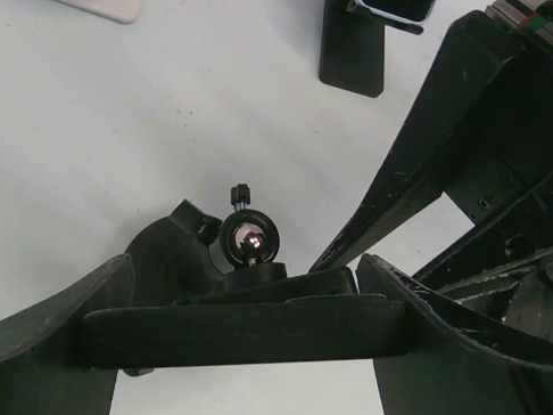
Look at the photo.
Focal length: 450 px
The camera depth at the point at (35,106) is 35.5 centimeters.
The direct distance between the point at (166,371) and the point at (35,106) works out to 23.8 centimeters.
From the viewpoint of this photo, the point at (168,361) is 9.2 centimeters away.
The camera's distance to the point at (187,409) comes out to 32.7 centimeters.
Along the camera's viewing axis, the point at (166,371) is 33.0 centimeters out.
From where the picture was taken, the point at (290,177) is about 41.1 centimeters away.
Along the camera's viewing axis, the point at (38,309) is 9.3 centimeters out.
